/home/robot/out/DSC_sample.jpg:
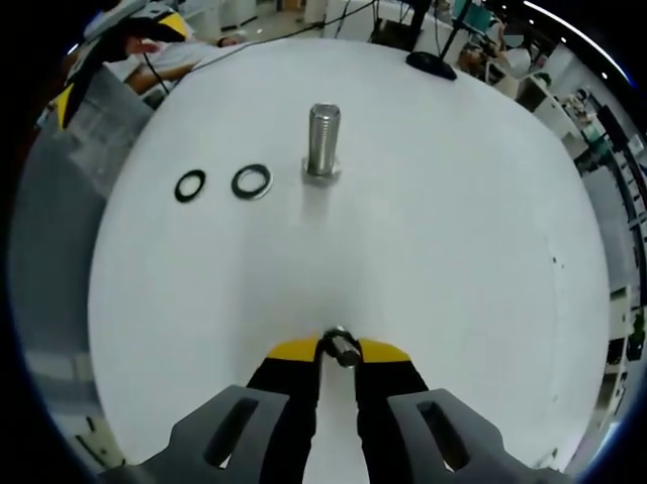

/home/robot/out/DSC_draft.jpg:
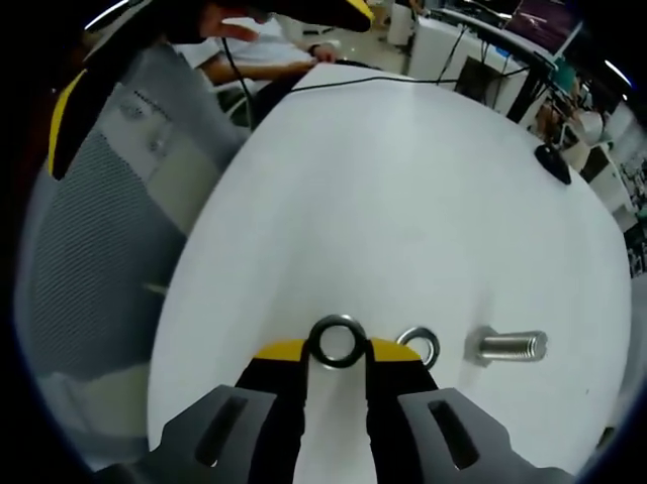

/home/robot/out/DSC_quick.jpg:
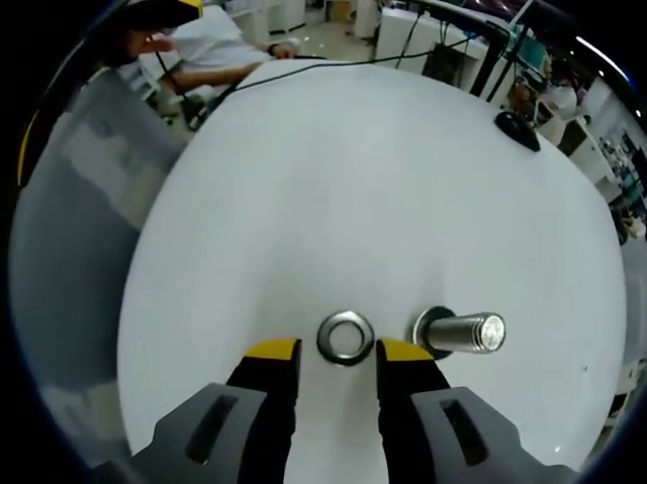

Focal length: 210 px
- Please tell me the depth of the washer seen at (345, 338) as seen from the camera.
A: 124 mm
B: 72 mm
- A
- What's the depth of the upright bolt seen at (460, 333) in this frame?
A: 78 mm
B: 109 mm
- A
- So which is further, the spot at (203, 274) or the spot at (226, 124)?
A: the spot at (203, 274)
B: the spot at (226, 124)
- B
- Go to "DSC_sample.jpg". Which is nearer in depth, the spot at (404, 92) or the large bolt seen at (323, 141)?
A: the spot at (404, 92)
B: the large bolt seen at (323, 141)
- B
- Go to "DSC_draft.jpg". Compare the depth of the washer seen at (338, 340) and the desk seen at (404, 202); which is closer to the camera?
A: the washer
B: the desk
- A
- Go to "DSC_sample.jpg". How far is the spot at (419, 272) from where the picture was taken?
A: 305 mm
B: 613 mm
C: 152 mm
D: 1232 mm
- C
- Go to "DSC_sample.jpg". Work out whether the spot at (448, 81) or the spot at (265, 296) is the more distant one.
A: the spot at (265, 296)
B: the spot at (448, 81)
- B
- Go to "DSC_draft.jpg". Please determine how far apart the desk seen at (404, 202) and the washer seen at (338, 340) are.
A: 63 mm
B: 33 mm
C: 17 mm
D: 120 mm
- D
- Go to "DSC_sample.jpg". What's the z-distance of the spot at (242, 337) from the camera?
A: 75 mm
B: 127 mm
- B
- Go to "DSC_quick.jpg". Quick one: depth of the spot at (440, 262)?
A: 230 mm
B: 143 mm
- B
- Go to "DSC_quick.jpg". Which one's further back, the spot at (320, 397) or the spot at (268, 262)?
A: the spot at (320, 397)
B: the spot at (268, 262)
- B
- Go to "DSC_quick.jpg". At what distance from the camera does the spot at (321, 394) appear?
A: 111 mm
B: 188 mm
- A
